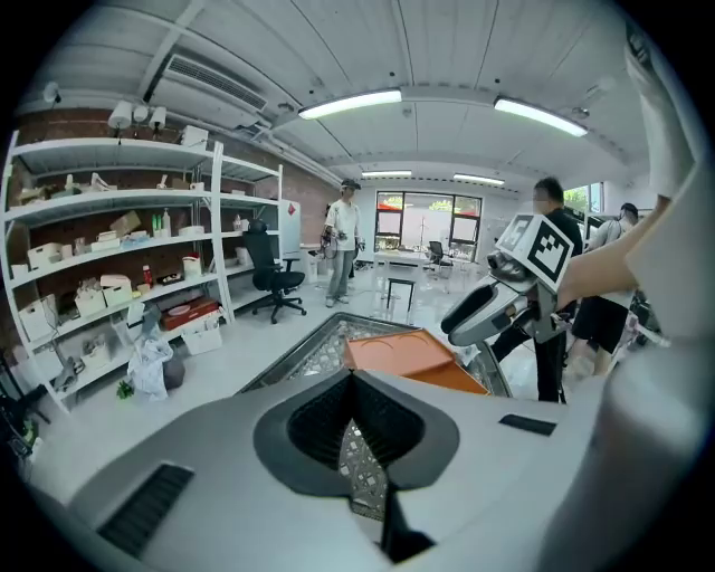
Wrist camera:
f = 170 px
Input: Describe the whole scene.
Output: This is a bright indoor workspace with a glossy pale floor, strip lights and large windows at the far end. White shelves full of assorted items line the left side, and several people are standing around the room. In the foreground, a gripper is over a dark-rimmed tray with an orange container in it.
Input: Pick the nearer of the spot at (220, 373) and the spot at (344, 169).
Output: The spot at (220, 373)
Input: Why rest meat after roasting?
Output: So it keeps its juices.
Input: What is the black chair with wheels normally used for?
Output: It is normally used for sitting at a desk while working.
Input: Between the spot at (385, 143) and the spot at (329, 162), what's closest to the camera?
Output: The spot at (385, 143)
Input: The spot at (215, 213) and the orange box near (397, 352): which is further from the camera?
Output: The spot at (215, 213)
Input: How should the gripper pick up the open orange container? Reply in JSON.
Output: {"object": "open orange container", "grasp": "pinch one upper edge", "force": "gentle but firm", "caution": "lift slowly and keep it level"}
